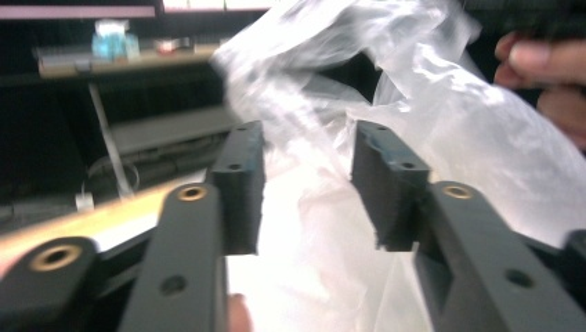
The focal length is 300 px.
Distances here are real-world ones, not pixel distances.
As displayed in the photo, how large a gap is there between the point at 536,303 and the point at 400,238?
0.128 feet

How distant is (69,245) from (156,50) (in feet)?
4.480

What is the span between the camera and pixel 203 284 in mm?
51

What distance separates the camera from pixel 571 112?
0.180 metres

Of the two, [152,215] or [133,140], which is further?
[133,140]

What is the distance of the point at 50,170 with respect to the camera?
1.461 metres

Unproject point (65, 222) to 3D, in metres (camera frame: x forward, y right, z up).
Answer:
(0.419, -0.320, -0.079)

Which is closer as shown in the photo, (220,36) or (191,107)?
(220,36)

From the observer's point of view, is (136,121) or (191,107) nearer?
(136,121)

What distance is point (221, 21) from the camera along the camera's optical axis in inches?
58.29

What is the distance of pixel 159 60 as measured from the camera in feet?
3.497

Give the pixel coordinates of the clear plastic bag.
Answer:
[448,112]

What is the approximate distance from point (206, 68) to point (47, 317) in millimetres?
1122

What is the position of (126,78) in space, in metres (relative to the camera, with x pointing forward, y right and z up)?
(0.920, -0.512, 0.271)

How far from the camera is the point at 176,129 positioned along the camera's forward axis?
5.424ft

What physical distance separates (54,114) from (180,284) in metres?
1.701

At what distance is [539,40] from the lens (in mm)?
168

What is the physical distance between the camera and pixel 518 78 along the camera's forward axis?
0.599 ft
